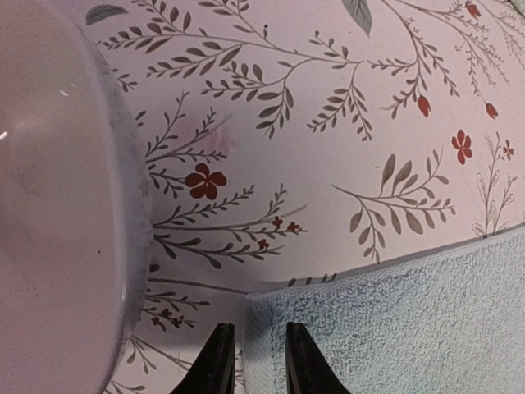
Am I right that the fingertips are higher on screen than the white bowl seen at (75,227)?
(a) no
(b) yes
(a) no
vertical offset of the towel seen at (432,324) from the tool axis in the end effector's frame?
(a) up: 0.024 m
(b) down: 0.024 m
(b) down: 0.024 m
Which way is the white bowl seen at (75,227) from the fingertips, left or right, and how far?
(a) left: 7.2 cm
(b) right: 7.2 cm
(a) left: 7.2 cm
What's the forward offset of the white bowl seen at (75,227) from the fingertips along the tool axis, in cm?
1.5 cm
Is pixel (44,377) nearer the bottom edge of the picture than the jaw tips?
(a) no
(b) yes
(b) yes
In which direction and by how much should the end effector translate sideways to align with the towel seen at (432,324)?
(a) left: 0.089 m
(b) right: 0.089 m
(b) right: 0.089 m
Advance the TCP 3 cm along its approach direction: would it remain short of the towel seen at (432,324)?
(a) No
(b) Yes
(a) No
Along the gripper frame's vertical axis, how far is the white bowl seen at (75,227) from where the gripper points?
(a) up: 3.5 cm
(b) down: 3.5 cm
(a) up: 3.5 cm
